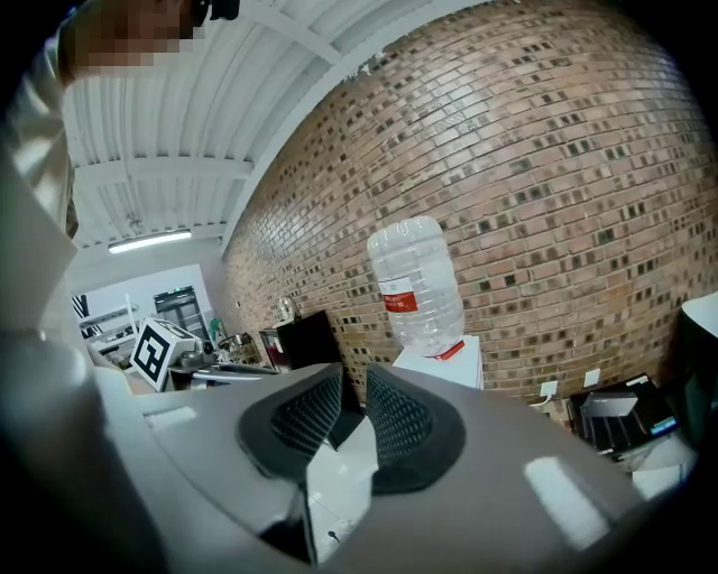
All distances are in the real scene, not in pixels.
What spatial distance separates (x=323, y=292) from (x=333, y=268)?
0.219 m

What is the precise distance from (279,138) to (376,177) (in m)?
1.070

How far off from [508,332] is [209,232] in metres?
3.897

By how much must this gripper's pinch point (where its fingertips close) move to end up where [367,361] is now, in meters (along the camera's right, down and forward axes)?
(0.091, 0.508, 1.025)

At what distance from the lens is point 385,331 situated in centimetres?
98.4

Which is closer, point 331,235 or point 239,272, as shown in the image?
point 331,235

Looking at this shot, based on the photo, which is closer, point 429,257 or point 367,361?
point 429,257

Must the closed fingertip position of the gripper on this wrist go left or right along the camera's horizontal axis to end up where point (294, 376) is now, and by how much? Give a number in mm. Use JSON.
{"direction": "left", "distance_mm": 28}

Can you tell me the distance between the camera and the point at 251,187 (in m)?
1.555

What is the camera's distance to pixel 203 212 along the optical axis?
2005 mm

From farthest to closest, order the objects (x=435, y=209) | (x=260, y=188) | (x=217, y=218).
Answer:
(x=217, y=218) > (x=260, y=188) > (x=435, y=209)

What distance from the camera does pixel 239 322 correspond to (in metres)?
3.068

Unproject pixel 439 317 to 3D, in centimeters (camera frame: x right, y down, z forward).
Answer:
(23.1, 9.8, 43.4)

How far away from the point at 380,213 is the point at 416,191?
0.688 feet

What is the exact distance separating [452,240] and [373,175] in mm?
514

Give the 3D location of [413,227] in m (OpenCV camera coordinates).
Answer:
(0.152, -0.146, 0.421)

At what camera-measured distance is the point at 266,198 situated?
142.0cm

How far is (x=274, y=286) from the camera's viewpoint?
1684mm

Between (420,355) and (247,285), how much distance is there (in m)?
2.470

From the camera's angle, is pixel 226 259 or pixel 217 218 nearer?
pixel 217 218

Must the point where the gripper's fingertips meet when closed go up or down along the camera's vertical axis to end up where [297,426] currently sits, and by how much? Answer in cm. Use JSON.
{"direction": "down", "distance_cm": 2.0}

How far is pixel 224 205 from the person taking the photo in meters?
2.134

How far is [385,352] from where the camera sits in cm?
102.0

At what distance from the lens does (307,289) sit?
1335 mm

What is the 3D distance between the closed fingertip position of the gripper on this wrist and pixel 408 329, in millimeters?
410

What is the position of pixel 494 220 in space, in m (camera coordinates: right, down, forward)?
(0.550, -0.247, 0.540)

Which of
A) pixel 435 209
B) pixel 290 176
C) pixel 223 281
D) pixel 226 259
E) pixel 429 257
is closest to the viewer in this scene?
pixel 429 257
